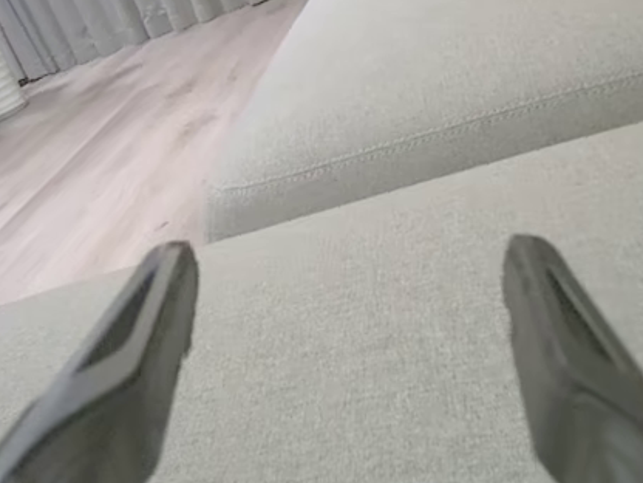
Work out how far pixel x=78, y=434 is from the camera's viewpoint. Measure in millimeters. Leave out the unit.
79
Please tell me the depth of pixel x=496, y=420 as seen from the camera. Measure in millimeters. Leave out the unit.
265
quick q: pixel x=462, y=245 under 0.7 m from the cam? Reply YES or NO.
YES
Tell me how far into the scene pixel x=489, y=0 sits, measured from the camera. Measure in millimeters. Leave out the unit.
811
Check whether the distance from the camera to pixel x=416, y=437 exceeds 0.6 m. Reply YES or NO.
NO
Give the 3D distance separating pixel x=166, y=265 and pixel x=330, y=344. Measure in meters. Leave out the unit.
0.237
